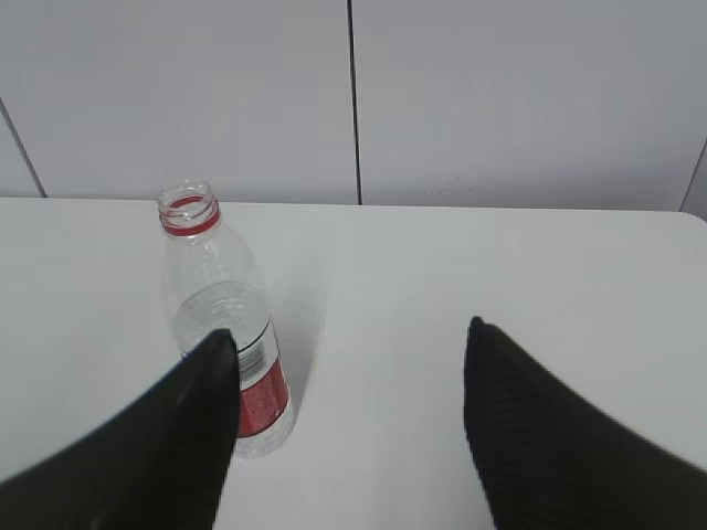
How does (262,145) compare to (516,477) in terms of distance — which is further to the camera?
(262,145)

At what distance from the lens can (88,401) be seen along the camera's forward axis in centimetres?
45.7

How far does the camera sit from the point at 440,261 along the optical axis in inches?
22.17

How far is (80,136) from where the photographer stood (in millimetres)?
648

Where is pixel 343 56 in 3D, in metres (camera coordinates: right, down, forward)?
(-0.013, -0.192, 0.554)

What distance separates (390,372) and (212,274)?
216 millimetres

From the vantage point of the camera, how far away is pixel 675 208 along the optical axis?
0.649 m

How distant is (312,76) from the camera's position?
0.572 meters

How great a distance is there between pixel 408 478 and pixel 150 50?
0.483 metres

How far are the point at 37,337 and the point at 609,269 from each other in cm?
55.4

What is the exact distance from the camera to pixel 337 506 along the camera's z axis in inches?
14.96

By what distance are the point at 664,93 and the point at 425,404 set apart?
40.2 cm

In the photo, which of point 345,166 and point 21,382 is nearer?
point 21,382

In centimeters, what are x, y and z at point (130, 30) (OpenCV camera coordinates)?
(-23.0, -21.9, 55.8)

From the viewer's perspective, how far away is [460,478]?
0.391 m

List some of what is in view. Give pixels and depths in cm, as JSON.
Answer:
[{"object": "bottle", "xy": [215, 299], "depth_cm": 30.5}]

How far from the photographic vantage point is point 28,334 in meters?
0.517

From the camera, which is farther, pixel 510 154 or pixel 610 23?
pixel 510 154
